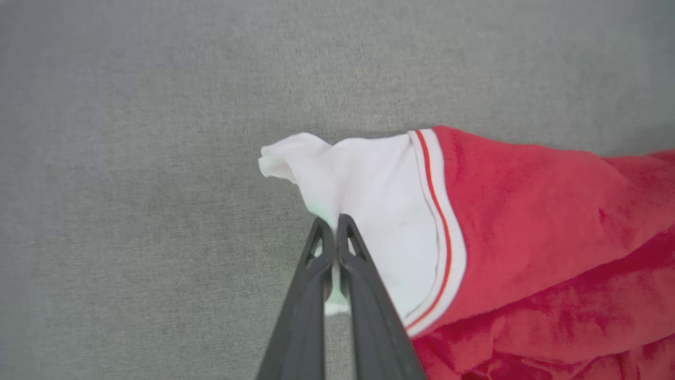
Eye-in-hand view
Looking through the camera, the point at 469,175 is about 17.4cm away.
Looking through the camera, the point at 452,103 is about 20.1cm away.
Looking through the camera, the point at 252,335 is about 17.7cm away.
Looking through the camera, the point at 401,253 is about 15.0cm away.
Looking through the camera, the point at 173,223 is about 17.9cm away.
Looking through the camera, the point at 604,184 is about 17.8cm away.
